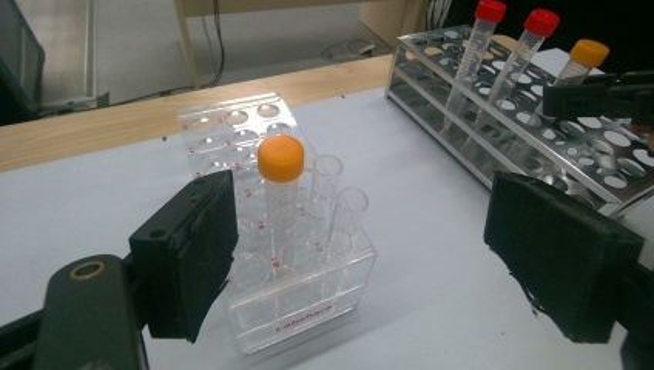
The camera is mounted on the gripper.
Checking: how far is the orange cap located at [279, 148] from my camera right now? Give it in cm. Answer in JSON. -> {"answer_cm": 14.9}
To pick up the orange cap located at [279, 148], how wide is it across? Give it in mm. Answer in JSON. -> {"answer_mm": 20}
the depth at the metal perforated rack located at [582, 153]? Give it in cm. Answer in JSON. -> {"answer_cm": 24.1}
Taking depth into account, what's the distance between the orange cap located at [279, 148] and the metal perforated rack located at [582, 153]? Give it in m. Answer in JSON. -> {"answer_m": 0.226}
